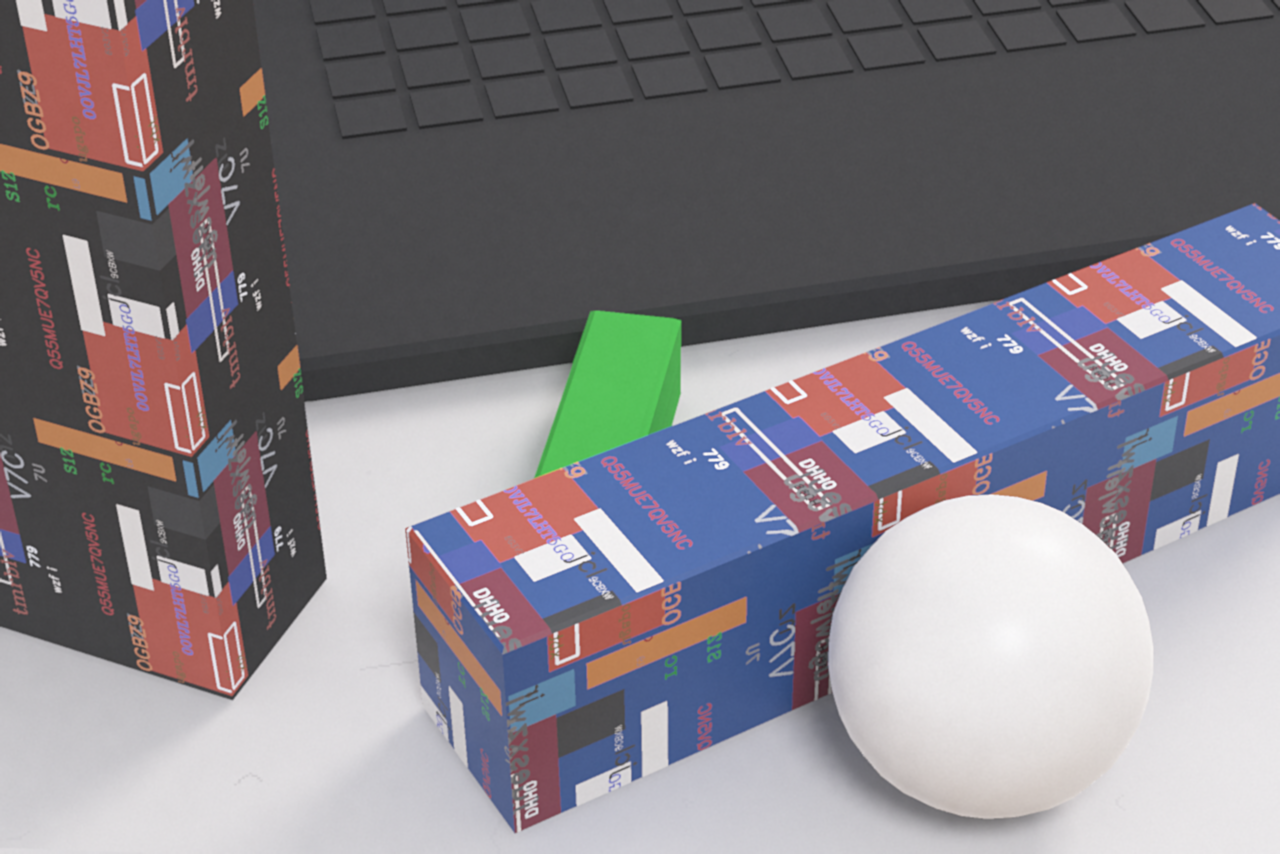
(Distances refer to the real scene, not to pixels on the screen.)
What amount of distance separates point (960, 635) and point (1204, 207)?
20.1 centimetres

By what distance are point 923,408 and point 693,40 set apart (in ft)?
0.67

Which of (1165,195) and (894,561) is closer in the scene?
(894,561)

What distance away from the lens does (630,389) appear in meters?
0.50

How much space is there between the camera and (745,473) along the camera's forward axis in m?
0.44

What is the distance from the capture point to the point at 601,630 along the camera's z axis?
41.7cm

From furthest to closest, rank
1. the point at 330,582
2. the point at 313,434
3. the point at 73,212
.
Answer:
the point at 313,434
the point at 330,582
the point at 73,212

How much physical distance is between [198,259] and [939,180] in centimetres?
22.4

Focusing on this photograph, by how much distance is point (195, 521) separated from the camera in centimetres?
43.5

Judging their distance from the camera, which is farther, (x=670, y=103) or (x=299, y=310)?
(x=670, y=103)

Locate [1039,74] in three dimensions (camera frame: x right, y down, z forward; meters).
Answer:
(0.101, -0.089, 0.614)

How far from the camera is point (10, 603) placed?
47.3 cm

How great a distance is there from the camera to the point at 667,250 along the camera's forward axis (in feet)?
1.83

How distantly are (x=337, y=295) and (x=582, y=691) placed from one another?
15.4 centimetres

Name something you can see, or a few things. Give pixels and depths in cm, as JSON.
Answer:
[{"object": "box", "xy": [793, 483], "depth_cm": 43.9}]

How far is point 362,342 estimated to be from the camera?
1.743ft

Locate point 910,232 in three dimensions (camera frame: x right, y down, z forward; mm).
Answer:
(62, -45, 561)

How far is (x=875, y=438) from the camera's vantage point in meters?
0.45
